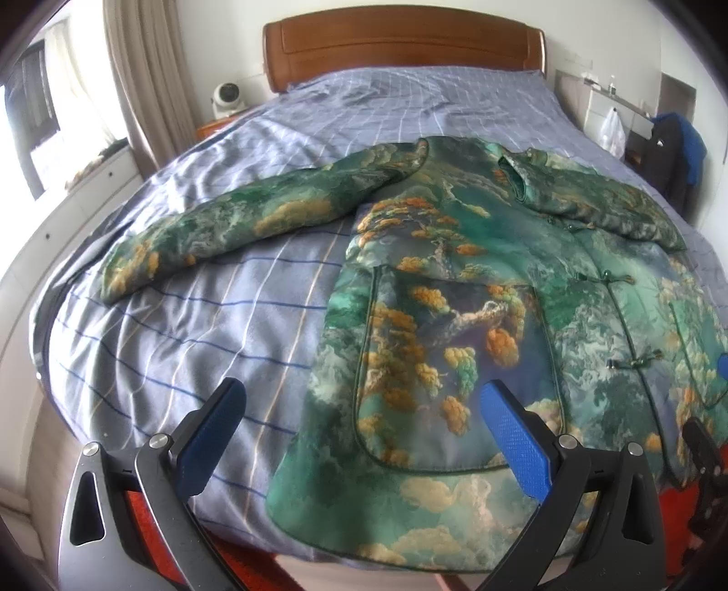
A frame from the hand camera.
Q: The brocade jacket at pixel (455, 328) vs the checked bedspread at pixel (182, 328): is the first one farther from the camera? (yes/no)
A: no
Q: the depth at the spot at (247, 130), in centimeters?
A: I'd estimate 68.4cm.
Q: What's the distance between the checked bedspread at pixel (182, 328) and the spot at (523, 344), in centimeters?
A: 32.0cm or so.
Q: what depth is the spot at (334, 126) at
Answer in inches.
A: About 25.9in from the camera.
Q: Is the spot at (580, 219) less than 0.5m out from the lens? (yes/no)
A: yes
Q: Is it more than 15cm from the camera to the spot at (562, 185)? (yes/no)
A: yes
